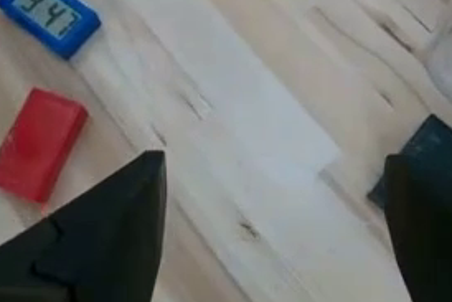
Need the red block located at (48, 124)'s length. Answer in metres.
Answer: 0.061
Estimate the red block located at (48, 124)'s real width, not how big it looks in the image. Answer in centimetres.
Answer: 3.7
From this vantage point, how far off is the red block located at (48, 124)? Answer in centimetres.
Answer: 31.6
